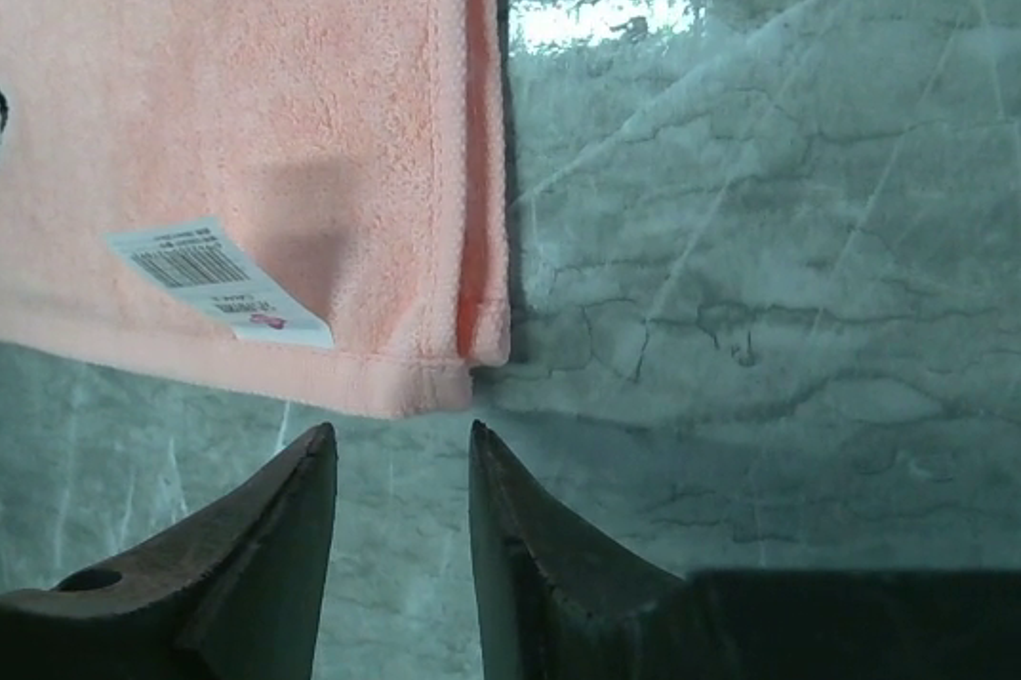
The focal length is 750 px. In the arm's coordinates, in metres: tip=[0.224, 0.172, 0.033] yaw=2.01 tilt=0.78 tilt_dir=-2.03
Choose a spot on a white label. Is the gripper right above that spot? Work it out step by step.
White label: at (193, 261)
Where the gripper would land: (440, 422)
Gap right in the image ≈ -0.042 m
Gap up in the image ≈ 0.034 m
Image right, in the arm's axes = (cos(yaw), sin(yaw)) = (cos(2.01), sin(2.01)) = (-0.425, 0.905)
Image up, in the arm's axes = (-sin(yaw), cos(yaw)) = (-0.905, -0.425)
Move = gap right × image right + gap up × image up = -0.042 × (-0.425, 0.905) + 0.034 × (-0.905, -0.425) = (-0.013, -0.052) m
Goal = tip + move = (0.224, 0.172) + (-0.013, -0.052) = (0.211, 0.120) m
Length of the move = √((-0.013)² + (-0.052)²) = 0.054 m
Lined up (within 0.02 m)? 0.054 ≥ 0.02, so no
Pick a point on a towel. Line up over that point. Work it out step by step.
Towel: at (256, 77)
Where the gripper would land: (440, 422)
Gap right in the image ≈ -0.046 m
Gap up in the image ≈ 0.071 m
Image right, in the arm's axes = (cos(yaw), sin(yaw)) = (cos(2.01), sin(2.01)) = (-0.425, 0.905)
Image up, in the arm's axes = (-sin(yaw), cos(yaw)) = (-0.905, -0.425)
Move = gap right × image right + gap up × image up = -0.046 × (-0.425, 0.905) + 0.071 × (-0.905, -0.425) = (-0.045, -0.072) m
Goal = tip + move = (0.224, 0.172) + (-0.045, -0.072) = (0.179, 0.100) m
Length of the move = √((-0.045)² + (-0.072)²) = 0.085 m
Lined up before moving (within 0.02 m)? 0.085 ≥ 0.02, so no
